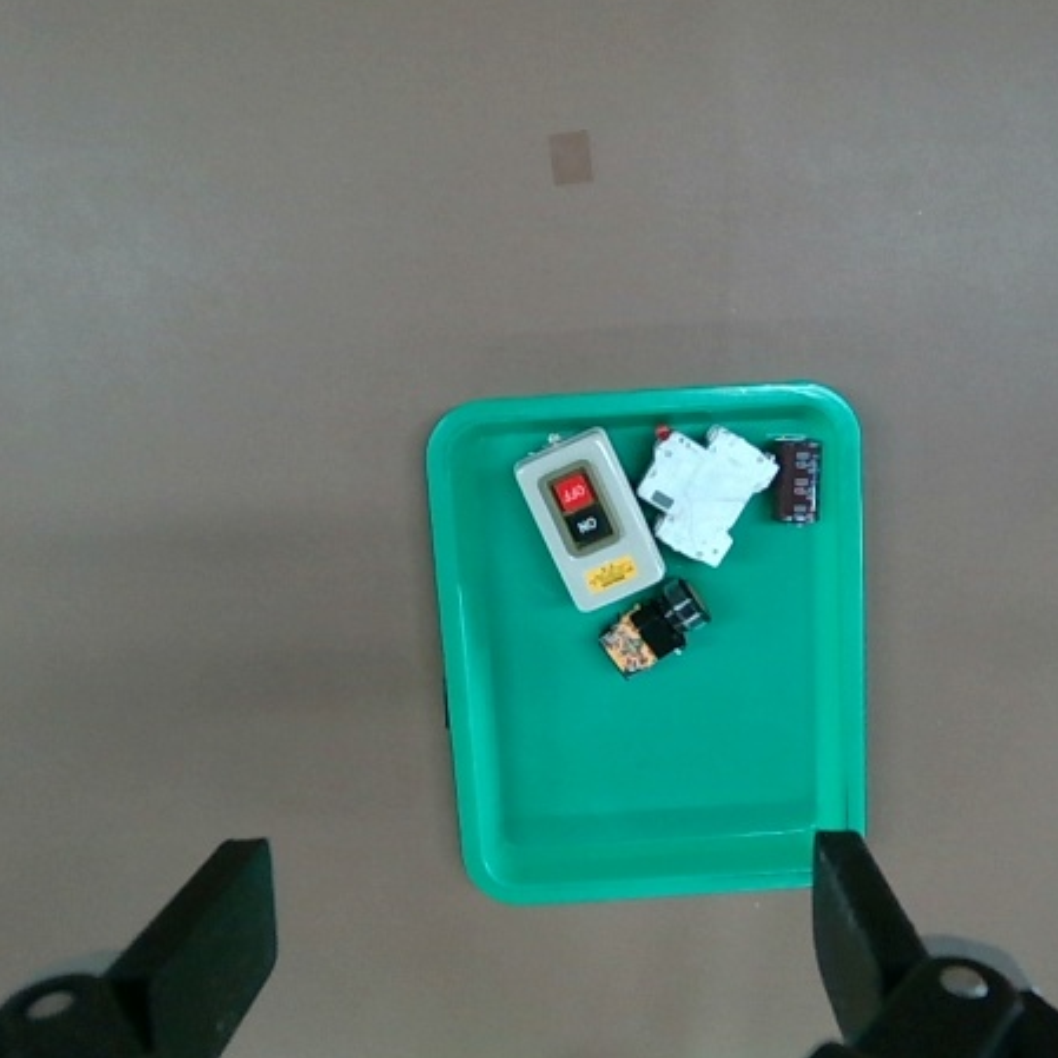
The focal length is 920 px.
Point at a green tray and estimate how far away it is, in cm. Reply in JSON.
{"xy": [658, 840], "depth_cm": 62.1}
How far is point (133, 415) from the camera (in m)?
0.57
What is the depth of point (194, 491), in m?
0.58
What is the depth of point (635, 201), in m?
0.55
